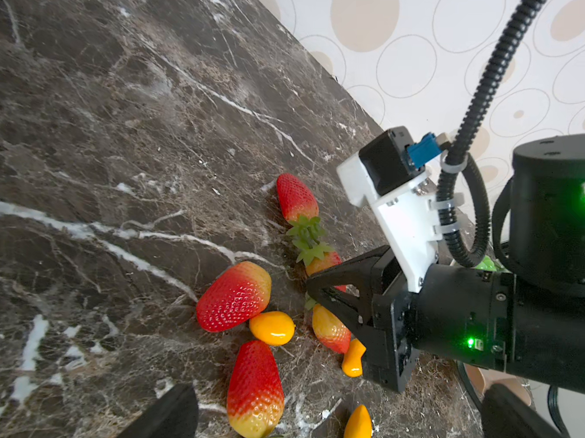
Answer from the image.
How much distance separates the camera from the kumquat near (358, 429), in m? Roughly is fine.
Approximately 0.25 m.
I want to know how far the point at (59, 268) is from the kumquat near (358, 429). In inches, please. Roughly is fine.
Approximately 10 in.
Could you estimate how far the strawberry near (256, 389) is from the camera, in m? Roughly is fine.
Approximately 0.20 m.
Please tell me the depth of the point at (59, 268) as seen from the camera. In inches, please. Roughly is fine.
Approximately 8 in.
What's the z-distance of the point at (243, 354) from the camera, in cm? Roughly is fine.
Approximately 22 cm.
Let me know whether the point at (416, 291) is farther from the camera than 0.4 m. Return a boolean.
False
